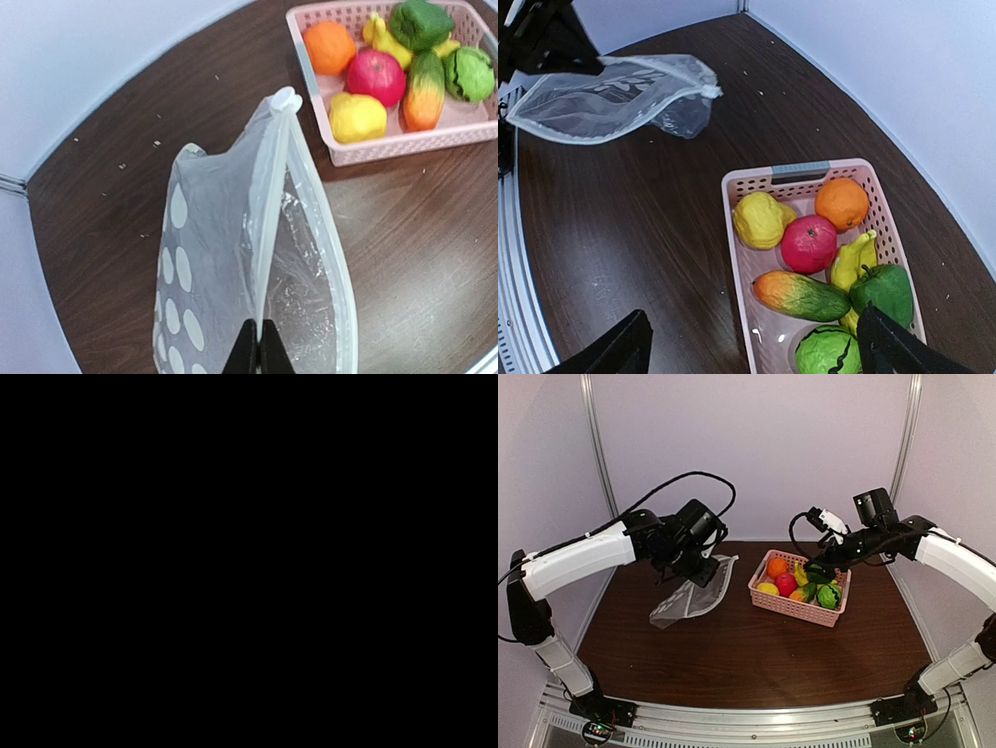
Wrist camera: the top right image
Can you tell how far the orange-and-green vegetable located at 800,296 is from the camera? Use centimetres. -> 27.7 centimetres.
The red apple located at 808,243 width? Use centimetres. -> 6.9 centimetres.
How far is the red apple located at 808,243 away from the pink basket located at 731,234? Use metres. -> 0.090 metres.
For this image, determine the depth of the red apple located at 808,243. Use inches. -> 11.8 inches.
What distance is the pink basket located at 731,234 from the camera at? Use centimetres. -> 28.9 centimetres.
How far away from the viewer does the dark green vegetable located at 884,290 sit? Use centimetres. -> 25.0 centimetres.
